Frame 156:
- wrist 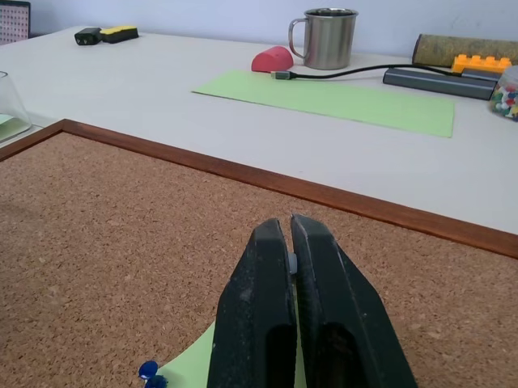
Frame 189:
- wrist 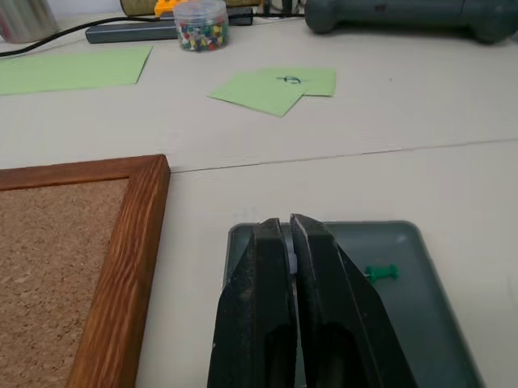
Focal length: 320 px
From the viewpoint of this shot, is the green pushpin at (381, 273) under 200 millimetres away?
yes
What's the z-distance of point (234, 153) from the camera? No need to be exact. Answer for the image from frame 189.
The z-distance from the camera to point (234, 153) is 219 millimetres.
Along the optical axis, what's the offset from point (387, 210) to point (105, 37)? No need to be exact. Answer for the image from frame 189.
Compared with point (387, 210), point (105, 37) is farther from the lens by 215 millimetres.
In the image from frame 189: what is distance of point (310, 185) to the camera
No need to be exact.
The estimated depth of point (310, 185) from the camera is 194 millimetres.
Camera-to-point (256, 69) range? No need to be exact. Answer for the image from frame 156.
The camera sees point (256, 69) at a depth of 454 millimetres.
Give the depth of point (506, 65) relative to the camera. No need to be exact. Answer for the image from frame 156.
From where the picture was taken, point (506, 65) is about 394 millimetres away.
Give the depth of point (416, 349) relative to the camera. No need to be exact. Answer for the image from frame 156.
The range from the camera to point (416, 349) is 128 millimetres.
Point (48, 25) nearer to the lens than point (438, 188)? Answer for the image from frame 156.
no
